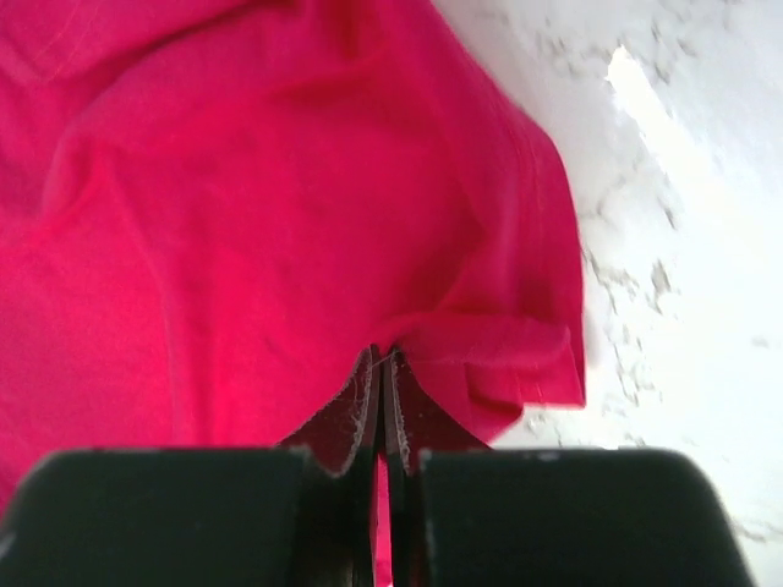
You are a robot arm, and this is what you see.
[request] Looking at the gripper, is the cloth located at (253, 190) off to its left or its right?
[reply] That's left.
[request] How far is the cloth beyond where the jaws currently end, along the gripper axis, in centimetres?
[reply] 6.5cm from the fingertips.
